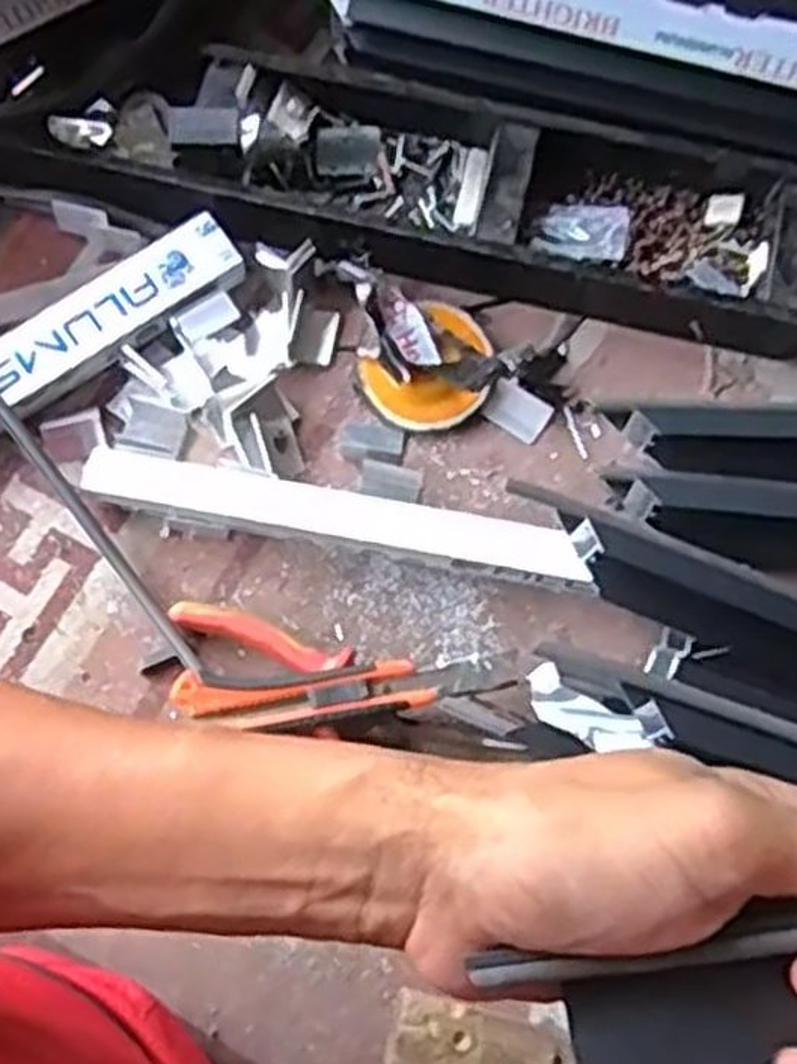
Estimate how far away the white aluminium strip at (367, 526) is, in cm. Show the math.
Edge pixels: (81, 473), (585, 562)
Real size ≈ 29.3 cm
Apparent size = √((585 - 81)² + (562 - 473)²) = 512 px
Focal length ≈ 1110 px
Distance from the camera = focal length × real size / apparent size = 1110 × 29.3 / 512 = 63.5 cm
